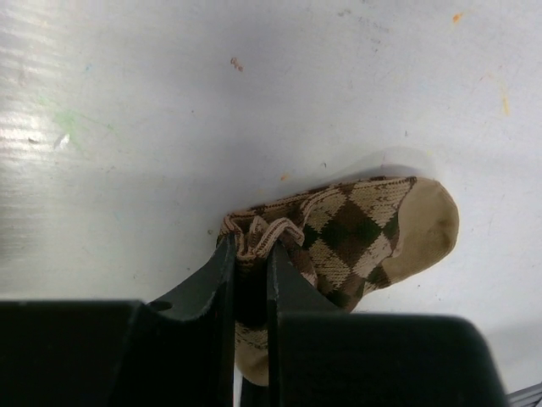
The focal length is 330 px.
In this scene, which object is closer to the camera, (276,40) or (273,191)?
(276,40)

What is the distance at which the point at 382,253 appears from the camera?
177mm

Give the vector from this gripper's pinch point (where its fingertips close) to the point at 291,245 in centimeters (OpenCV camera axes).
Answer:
(1.6, 0.1, 0.3)

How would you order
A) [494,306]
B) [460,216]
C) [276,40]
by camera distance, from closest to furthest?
[276,40], [460,216], [494,306]

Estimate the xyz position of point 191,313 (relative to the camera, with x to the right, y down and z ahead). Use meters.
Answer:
(-0.016, 0.023, 0.070)

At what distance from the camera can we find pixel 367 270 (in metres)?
0.178

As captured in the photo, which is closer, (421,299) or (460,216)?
(460,216)

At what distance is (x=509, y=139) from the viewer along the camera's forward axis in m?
0.207

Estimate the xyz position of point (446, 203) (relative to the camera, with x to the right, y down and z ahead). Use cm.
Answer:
(9.7, -0.1, 18.0)

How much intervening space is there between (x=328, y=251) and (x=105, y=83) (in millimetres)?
121

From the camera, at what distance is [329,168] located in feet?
0.546

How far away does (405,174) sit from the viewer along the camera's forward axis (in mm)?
188

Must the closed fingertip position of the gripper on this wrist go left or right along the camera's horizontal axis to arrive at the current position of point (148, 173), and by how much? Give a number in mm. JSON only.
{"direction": "left", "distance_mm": 43}

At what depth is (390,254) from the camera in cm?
18.7

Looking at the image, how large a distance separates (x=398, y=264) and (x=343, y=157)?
0.259 feet

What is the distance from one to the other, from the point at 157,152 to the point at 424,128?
5.39 inches

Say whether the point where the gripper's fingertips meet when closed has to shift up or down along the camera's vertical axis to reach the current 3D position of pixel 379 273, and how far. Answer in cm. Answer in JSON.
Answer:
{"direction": "down", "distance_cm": 2.3}

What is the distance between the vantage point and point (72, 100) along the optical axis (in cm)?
11.2

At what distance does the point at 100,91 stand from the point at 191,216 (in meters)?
0.063

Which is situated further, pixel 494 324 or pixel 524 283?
pixel 494 324

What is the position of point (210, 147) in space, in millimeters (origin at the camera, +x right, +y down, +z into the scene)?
(-25, -24, 139)

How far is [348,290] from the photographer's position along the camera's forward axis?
0.564 feet

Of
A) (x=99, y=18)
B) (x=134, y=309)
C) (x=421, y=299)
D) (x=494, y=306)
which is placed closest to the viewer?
(x=134, y=309)

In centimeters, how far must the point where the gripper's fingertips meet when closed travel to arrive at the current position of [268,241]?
1.9

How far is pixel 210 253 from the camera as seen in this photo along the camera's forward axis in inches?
6.50

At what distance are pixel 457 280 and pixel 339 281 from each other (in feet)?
0.517

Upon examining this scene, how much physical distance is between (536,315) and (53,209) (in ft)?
1.573
